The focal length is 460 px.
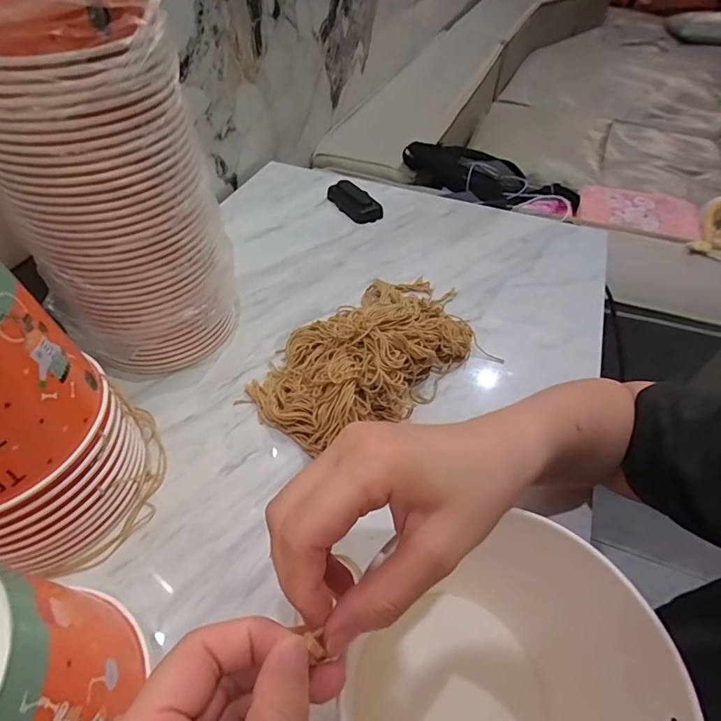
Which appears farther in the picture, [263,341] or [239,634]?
[263,341]

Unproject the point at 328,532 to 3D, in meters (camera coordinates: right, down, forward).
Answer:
(-0.013, 0.070, 0.186)

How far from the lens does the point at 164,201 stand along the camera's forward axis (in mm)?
388

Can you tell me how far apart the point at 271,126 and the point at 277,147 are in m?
0.04

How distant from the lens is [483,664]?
0.32m

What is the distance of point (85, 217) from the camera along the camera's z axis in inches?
14.57

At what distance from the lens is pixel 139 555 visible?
0.38 meters

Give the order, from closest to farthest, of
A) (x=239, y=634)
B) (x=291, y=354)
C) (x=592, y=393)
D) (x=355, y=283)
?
(x=239, y=634) < (x=592, y=393) < (x=291, y=354) < (x=355, y=283)

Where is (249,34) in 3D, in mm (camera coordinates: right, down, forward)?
(-175, -514, 719)

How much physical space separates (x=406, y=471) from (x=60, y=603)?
0.22 meters

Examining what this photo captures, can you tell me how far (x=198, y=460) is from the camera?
0.44m

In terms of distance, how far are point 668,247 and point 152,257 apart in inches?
33.50

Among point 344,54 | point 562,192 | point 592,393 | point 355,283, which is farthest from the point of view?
point 344,54

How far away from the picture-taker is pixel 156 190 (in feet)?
1.24

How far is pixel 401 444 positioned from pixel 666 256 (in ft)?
2.70

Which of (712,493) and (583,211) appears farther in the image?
(583,211)

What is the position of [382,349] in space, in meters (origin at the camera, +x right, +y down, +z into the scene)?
(0.022, -0.011, 0.455)

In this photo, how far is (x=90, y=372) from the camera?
1.177 ft

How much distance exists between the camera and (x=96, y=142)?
0.33m

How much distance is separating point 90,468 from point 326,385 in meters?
0.20

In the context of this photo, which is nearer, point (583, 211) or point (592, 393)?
point (592, 393)

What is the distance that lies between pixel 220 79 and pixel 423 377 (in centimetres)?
55.4

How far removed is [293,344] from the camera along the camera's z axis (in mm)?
504
